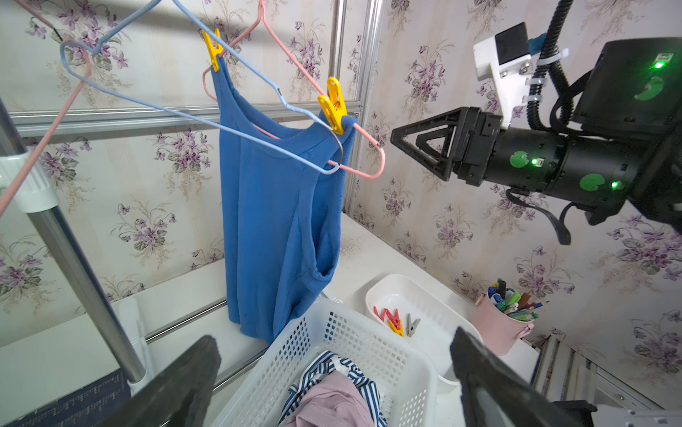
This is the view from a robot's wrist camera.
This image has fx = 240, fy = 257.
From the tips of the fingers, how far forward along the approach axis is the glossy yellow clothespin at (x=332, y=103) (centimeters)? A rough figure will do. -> 18
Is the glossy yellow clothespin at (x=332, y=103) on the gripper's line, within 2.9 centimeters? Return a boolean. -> False
